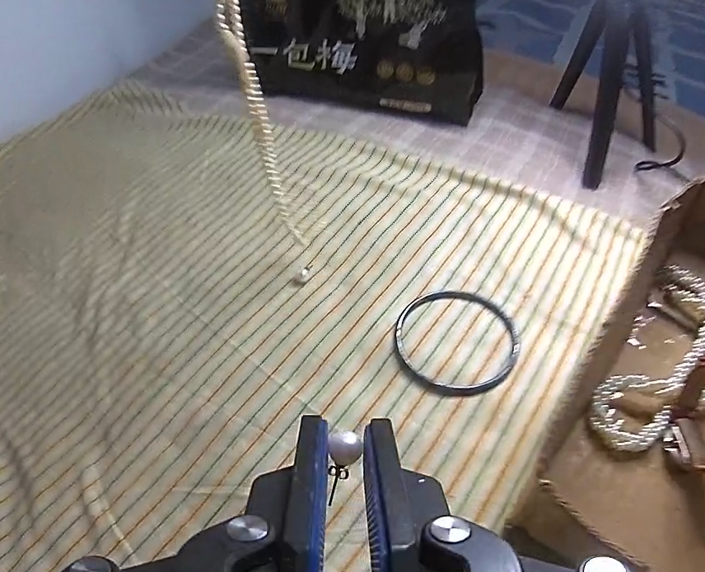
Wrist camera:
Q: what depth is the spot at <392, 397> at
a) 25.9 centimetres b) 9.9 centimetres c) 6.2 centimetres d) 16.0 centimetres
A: a)
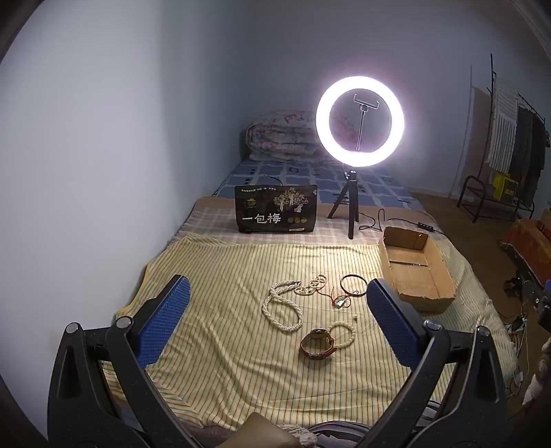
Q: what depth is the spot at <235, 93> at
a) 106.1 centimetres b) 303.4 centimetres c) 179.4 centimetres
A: a)
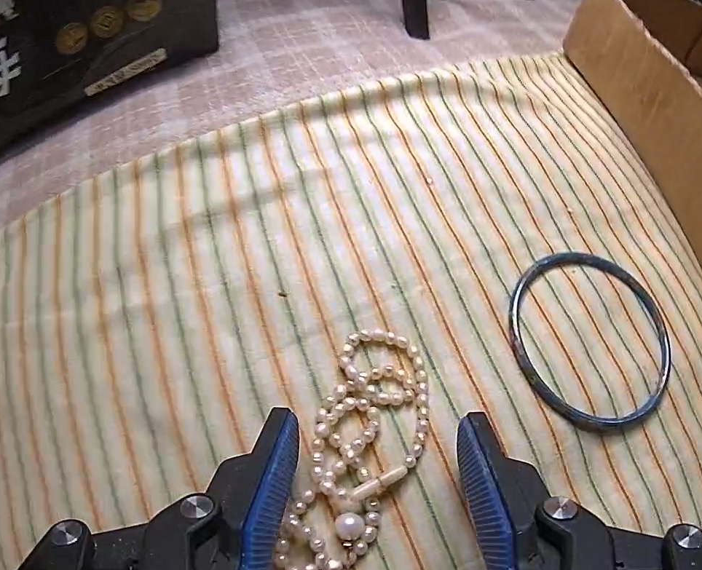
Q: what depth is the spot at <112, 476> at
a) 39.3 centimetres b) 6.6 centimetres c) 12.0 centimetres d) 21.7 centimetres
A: c)
